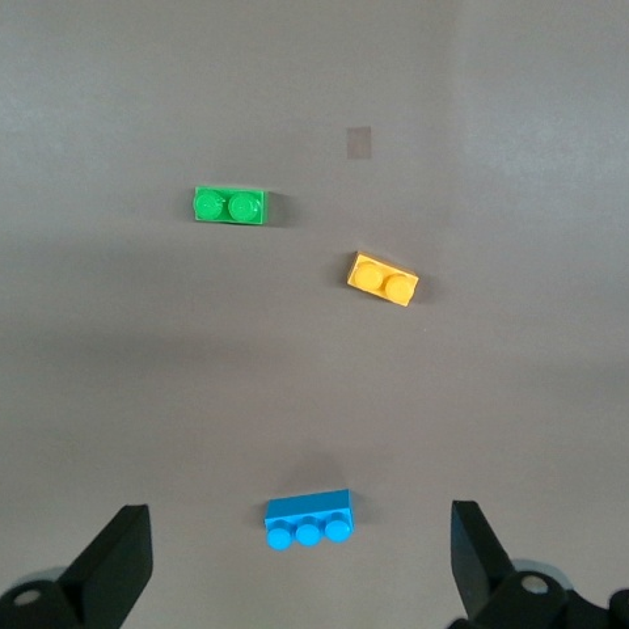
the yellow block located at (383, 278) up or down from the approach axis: Up.
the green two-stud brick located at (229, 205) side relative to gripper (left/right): Left.
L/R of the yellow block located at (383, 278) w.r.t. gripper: Right.
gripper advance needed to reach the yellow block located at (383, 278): 33.3cm.
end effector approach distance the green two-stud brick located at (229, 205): 30.9cm.
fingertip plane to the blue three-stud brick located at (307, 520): 36.9cm.
